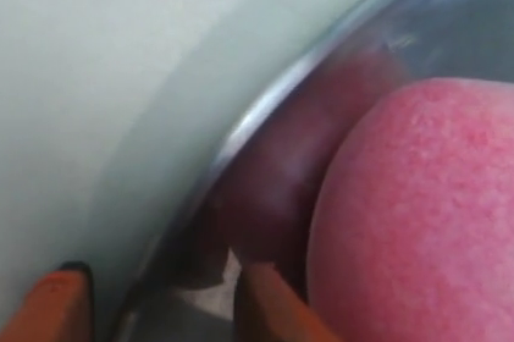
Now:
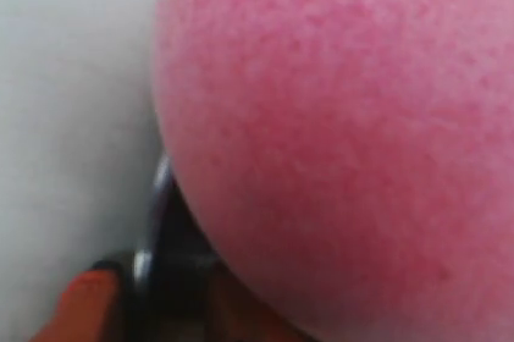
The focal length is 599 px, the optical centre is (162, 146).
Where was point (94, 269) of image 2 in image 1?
on the gripper
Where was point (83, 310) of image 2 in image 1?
on the gripper
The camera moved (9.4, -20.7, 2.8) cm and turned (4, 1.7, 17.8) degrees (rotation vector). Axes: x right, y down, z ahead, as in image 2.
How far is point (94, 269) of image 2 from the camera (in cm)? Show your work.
In image 1: it moves with the camera, so can't triangulate
Depth ≈ 11.1 cm
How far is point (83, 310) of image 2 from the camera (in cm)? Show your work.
In image 1: it moves with the camera, so can't triangulate
Depth ≈ 9.4 cm
